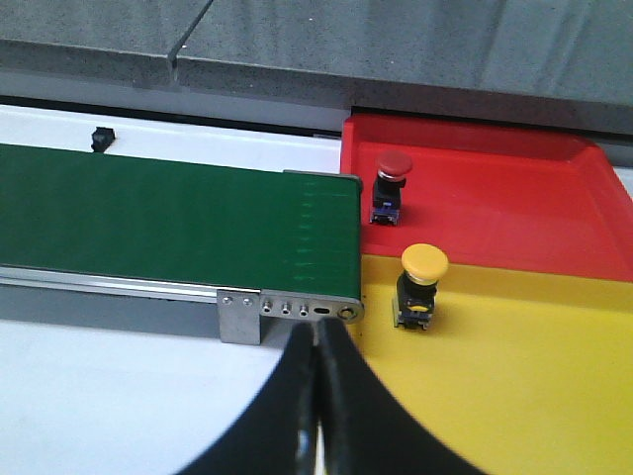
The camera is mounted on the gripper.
what is distance between the yellow button at (425, 262) and the yellow tray at (517, 376)
Measure in mm. Answer in JSON.
=> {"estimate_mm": 123}
What does the yellow button at (425, 262) measure across in mm? Answer in JSON.
=> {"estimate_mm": 36}
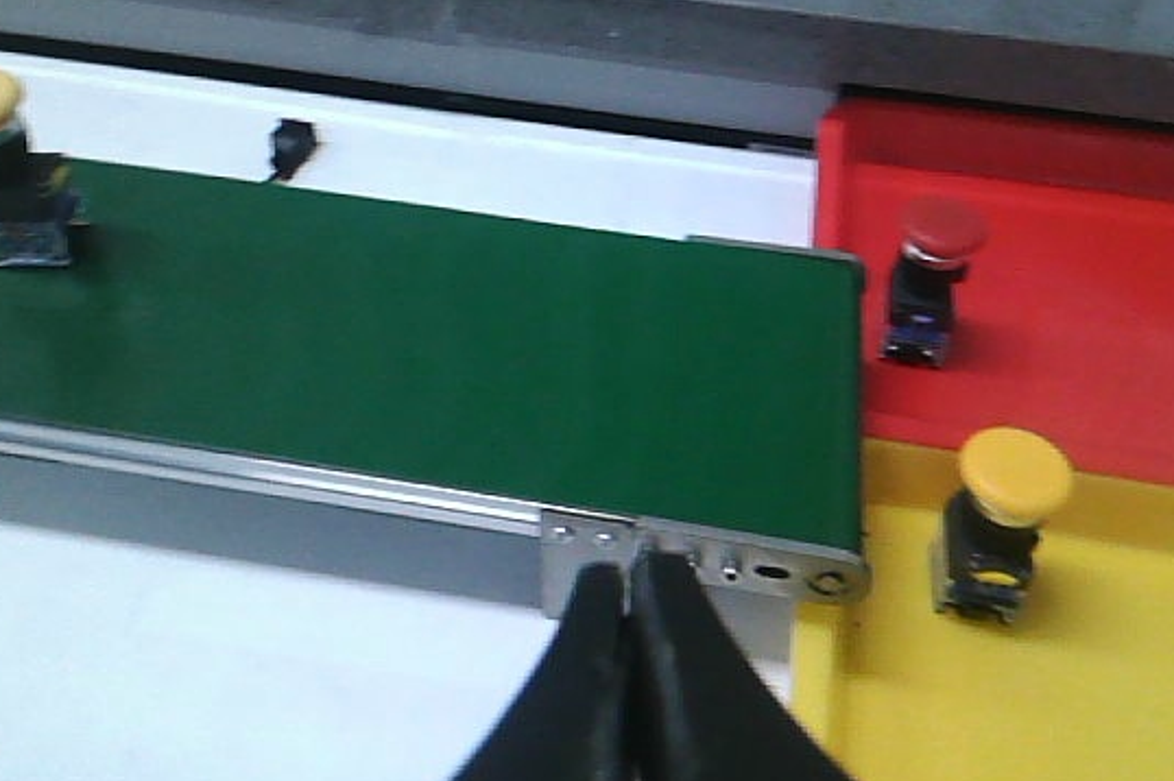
what is distance between the yellow tray at (1122, 745) and the red tray at (1142, 304)
Measure in mm. Answer in JSON.
=> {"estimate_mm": 244}
